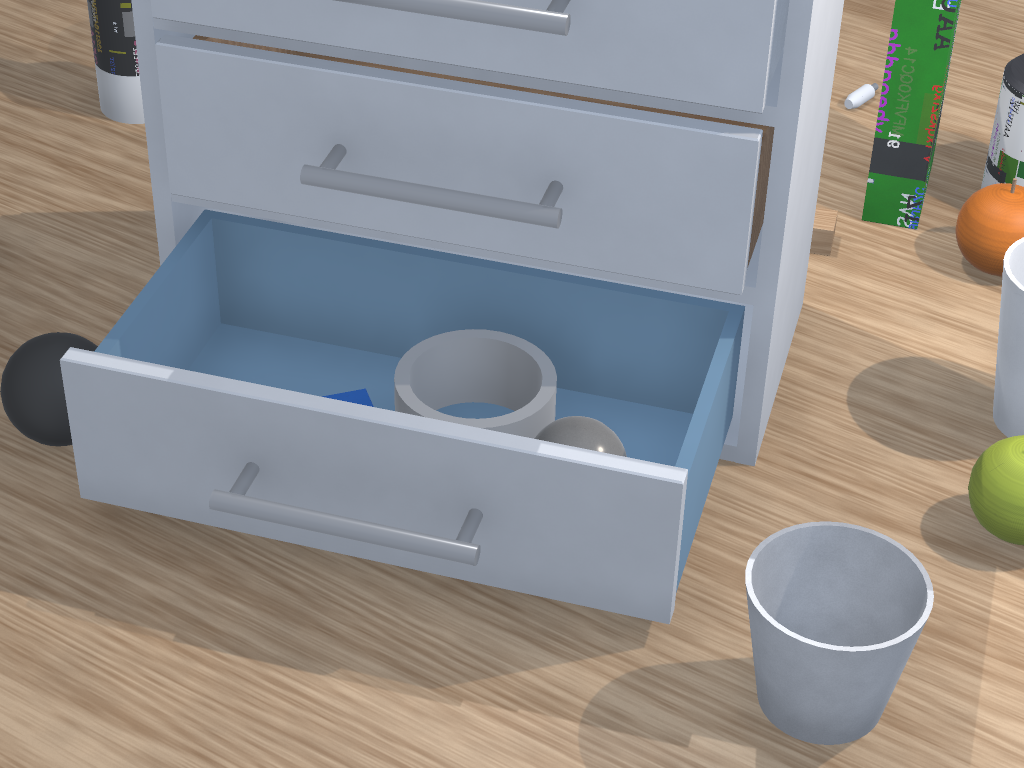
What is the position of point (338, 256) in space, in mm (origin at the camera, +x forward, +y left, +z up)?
(1164, 104, 76)

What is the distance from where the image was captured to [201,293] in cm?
118.0

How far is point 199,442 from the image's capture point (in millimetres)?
1037

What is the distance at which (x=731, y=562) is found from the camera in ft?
3.535

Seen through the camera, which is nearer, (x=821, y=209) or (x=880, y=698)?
(x=880, y=698)

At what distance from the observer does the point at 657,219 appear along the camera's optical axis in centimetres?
104.8

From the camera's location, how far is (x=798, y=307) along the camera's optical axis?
1246mm

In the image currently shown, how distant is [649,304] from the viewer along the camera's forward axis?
1.120 metres

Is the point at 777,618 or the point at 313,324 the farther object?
the point at 313,324

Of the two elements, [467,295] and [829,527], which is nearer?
[829,527]

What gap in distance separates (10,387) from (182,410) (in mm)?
140

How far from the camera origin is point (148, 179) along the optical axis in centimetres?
138.2

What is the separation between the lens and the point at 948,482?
113.6 centimetres

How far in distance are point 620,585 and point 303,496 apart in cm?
17.6

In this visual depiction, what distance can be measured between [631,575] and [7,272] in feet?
1.693

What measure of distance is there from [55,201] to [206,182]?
27.8 cm

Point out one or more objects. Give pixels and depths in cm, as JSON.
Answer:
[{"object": "cup", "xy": [837, 608], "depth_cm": 100.4}]

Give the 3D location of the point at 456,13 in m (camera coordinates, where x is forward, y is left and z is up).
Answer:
(0.967, 0.028, 0.185)
